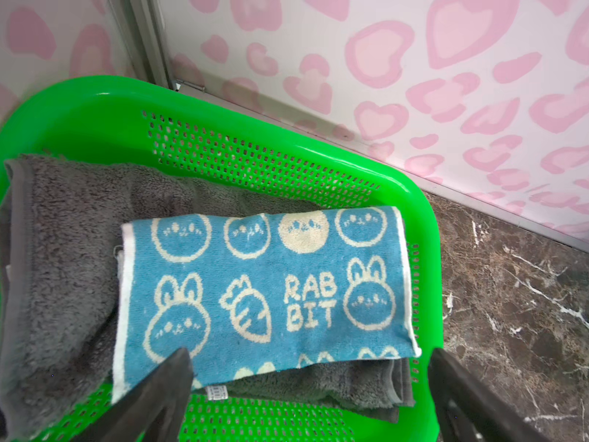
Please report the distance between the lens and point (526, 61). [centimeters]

Close to 23.0 cm.

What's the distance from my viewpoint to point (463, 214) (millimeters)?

Close to 409 mm.

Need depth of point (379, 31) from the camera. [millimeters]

About 237 mm.

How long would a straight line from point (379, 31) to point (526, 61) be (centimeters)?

Roughly 14.7 cm.

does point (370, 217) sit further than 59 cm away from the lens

No

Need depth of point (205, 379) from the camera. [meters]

I'd estimate 0.207 m.

